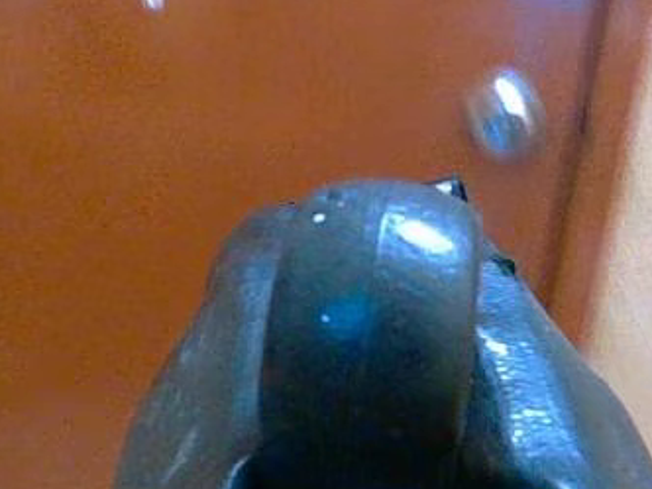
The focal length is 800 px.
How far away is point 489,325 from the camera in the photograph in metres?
0.07

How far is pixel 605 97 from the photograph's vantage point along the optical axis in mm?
606

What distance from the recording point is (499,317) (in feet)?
0.24

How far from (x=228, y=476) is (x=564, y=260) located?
62.0 centimetres

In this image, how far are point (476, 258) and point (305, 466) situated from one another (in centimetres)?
2.1

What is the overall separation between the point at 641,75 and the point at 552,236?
0.14 metres

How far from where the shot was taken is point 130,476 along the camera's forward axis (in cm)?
6.7

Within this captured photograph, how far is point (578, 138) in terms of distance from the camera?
24.52 inches

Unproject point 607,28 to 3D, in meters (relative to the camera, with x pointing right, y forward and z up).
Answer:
(0.210, 0.592, 0.161)

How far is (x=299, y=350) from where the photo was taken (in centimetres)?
6.1

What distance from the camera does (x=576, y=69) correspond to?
0.61 metres

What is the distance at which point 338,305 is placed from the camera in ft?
0.20

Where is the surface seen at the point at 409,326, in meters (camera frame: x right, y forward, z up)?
(0.006, 0.060, -0.006)

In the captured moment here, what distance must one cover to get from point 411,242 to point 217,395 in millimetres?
21

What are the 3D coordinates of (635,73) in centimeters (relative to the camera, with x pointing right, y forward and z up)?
(22.7, 58.7, 12.6)

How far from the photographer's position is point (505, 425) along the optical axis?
0.06m
